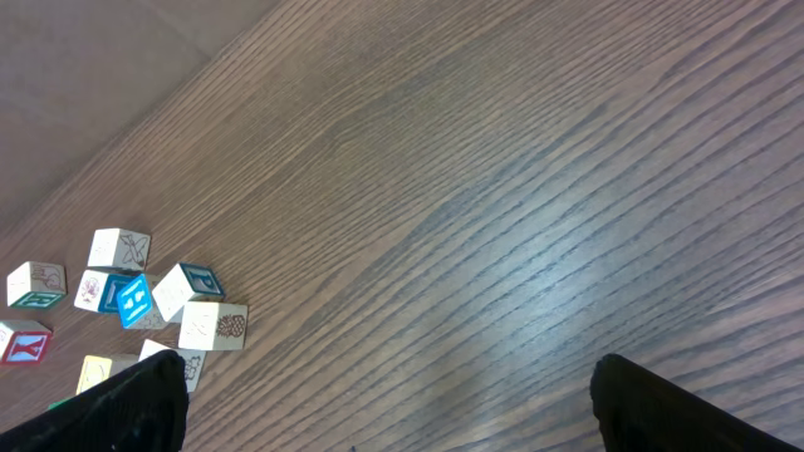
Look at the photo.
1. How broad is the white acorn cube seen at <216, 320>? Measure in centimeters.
About 4.0cm.
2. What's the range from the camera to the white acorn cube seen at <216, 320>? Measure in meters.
The depth is 0.262m.
